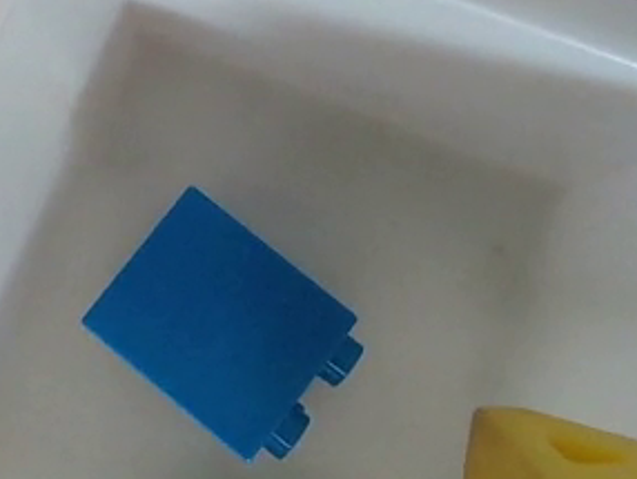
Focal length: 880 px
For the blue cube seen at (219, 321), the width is 4 centimetres.
